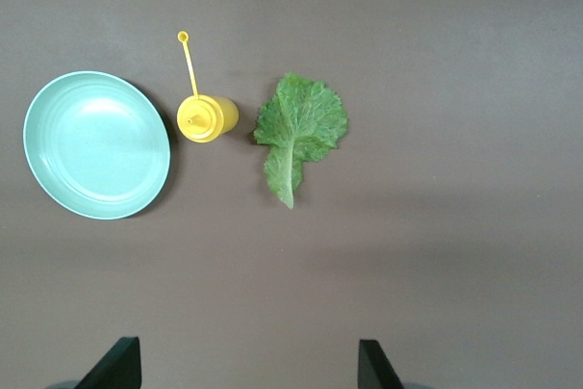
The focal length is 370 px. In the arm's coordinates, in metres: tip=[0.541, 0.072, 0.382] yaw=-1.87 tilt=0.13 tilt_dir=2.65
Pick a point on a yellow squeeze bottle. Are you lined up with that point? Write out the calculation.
Yellow squeeze bottle: pixel (205, 116)
Going straight down, the gripper lands at: (273, 195)
Gap right in the picture ≈ -0.062 m
Gap up in the picture ≈ 0.102 m
Picture right, in the arm's axes = (cos(yaw), sin(yaw)) = (cos(-1.87), sin(-1.87)) = (-0.295, -0.956)
Picture up, in the arm's axes = (-sin(yaw), cos(yaw)) = (0.956, -0.295)
Move = gap right * picture right + gap up * picture up = -0.062 * (-0.295, -0.956) + 0.102 * (0.956, -0.295) = (0.116, 0.029) m
Target = tip + move = (0.541, 0.072) + (0.116, 0.029) = (0.657, 0.101) m
Length of the move = sqrt(0.116^2 + 0.029^2) = 0.120 m
Lined up (within 0.02 m)? 0.120 >= 0.02, so no
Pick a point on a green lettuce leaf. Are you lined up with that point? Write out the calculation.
Green lettuce leaf: pixel (304, 119)
Going straight down, the gripper lands at: (273, 195)
Gap right in the picture ≈ 0.043 m
Gap up in the picture ≈ 0.099 m
Picture right, in the arm's axes = (cos(yaw), sin(yaw)) = (cos(-1.87), sin(-1.87)) = (-0.295, -0.956)
Picture up, in the arm's axes = (-sin(yaw), cos(yaw)) = (0.956, -0.295)
Move = gap right * picture right + gap up * picture up = 0.043 * (-0.295, -0.956) + 0.099 * (0.956, -0.295) = (0.082, -0.070) m
Target = tip + move = (0.541, 0.072) + (0.082, -0.070) = (0.623, 0.002) m
Length of the move = sqrt(0.082^2 + (-0.070)^2) = 0.108 m
Lined up (within 0.02 m)? 0.108 >= 0.02, so no
